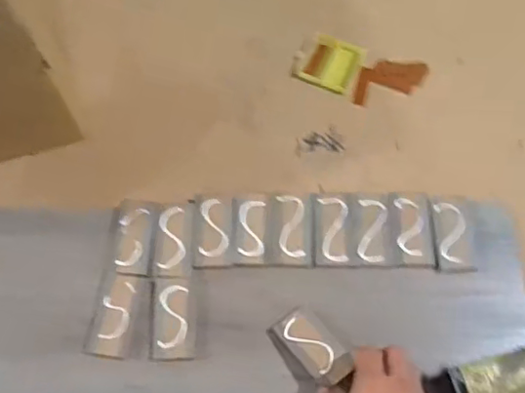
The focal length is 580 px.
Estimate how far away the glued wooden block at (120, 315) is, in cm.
57.0
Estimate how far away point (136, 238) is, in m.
0.60
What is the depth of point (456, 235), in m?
0.60
